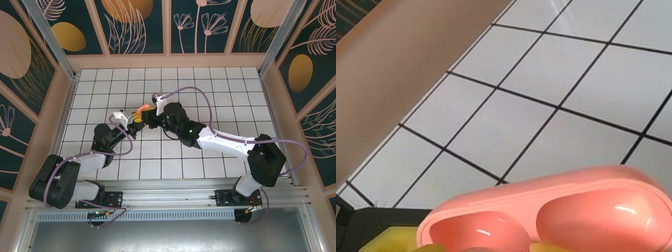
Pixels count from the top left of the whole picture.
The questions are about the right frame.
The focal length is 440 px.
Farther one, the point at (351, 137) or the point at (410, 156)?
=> the point at (351, 137)
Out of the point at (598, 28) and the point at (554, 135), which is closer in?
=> the point at (554, 135)
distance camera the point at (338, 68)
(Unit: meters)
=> about 0.583 metres
